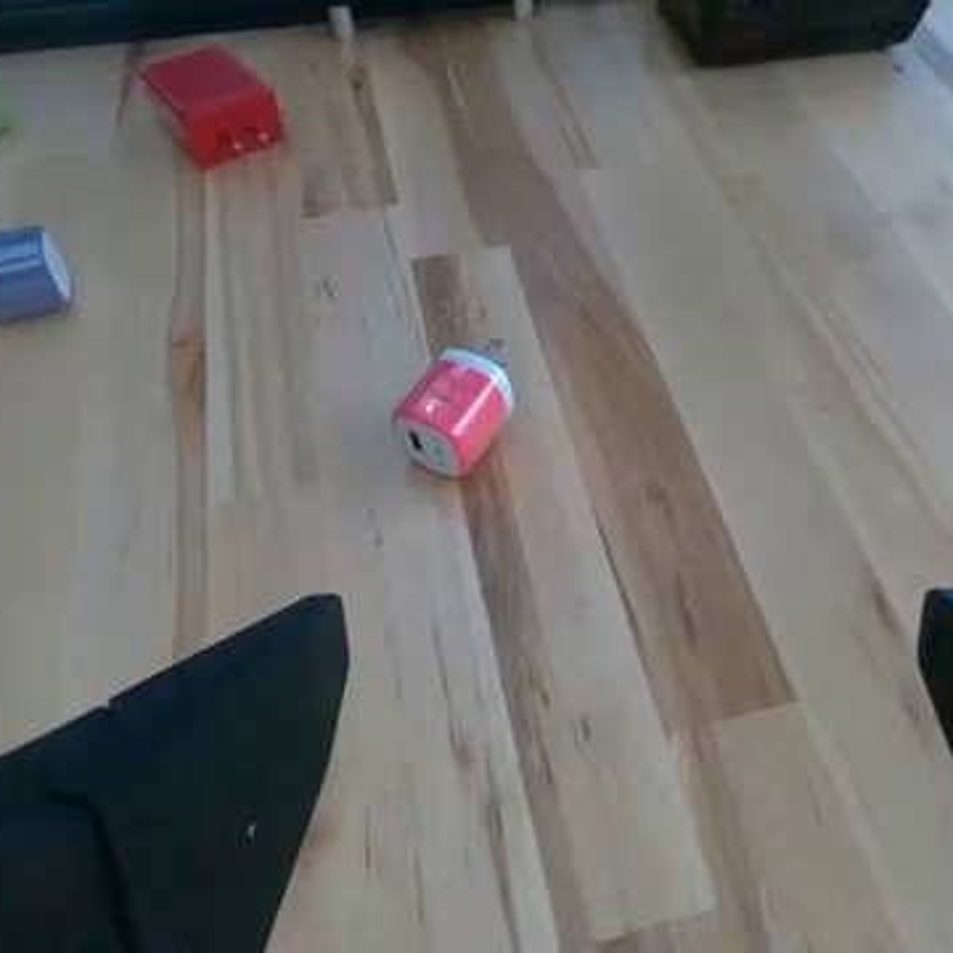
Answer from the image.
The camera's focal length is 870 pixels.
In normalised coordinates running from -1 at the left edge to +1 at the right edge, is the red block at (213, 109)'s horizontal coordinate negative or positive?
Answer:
negative
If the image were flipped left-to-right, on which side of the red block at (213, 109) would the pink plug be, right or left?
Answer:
left
